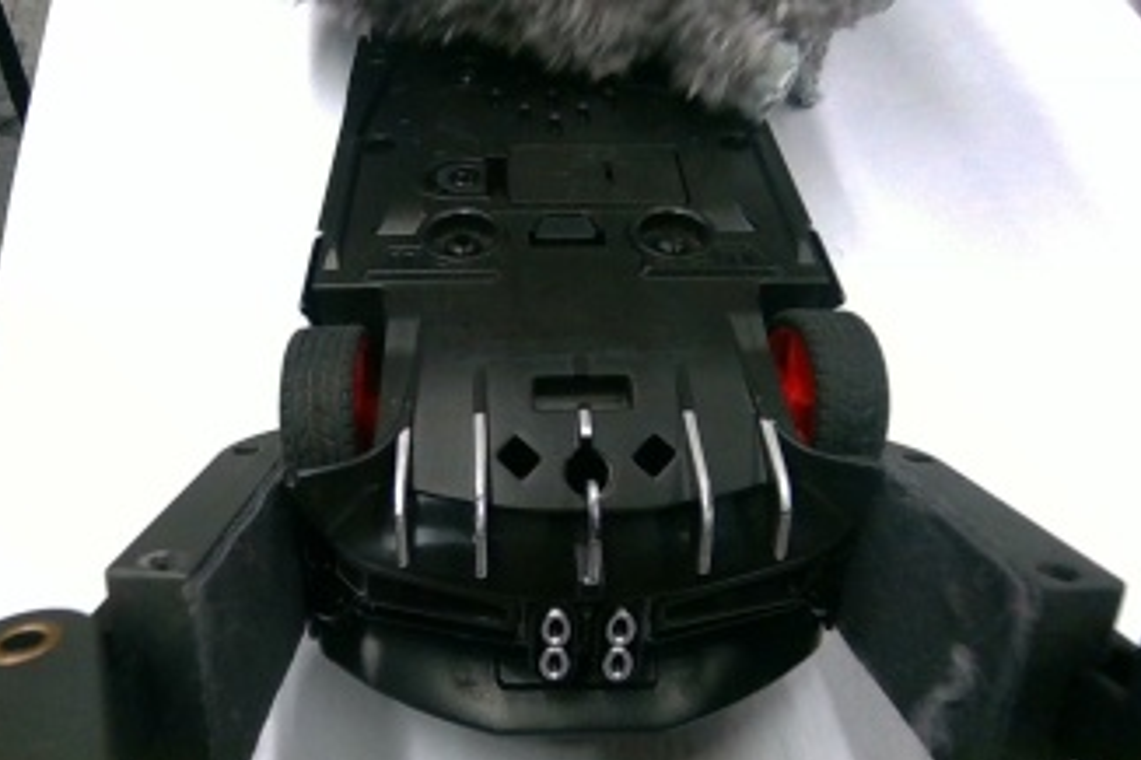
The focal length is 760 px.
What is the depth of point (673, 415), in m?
0.076
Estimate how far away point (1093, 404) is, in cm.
13.4
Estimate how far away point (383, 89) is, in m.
0.120
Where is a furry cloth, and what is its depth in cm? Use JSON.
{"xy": [736, 47], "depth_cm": 11.1}
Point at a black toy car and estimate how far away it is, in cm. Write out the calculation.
Pixel: (589, 394)
Edge pixels: (285, 361), (881, 448)
Apparent span = √((881 - 285)² + (448 - 361)²) = 602 px
Actual span ≈ 6.3 cm
Distance = focal length · actual span / apparent span = 760 · 6.3 / 602 = 8.0 cm
